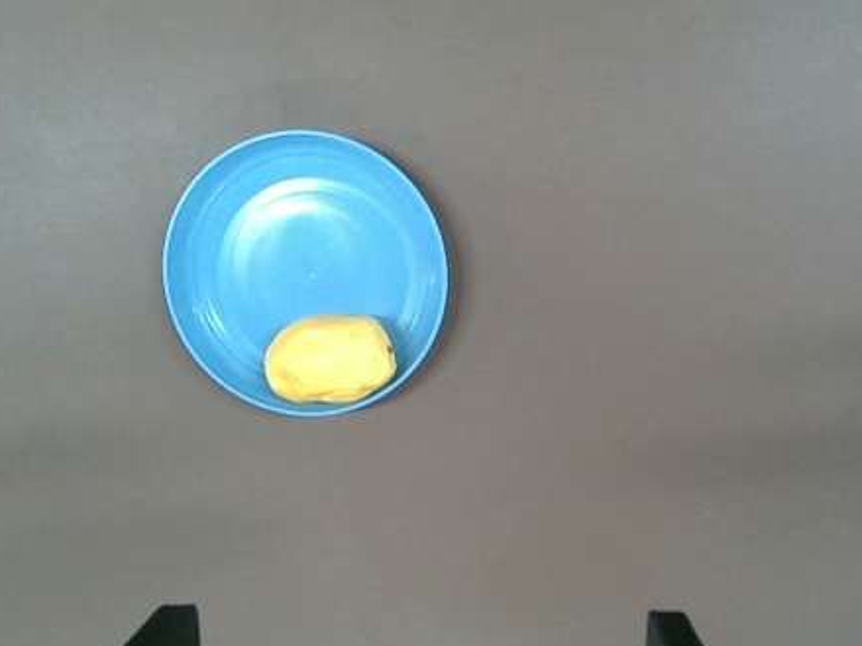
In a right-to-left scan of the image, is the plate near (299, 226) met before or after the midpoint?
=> after
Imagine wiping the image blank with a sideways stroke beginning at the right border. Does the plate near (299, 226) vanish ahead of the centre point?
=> no
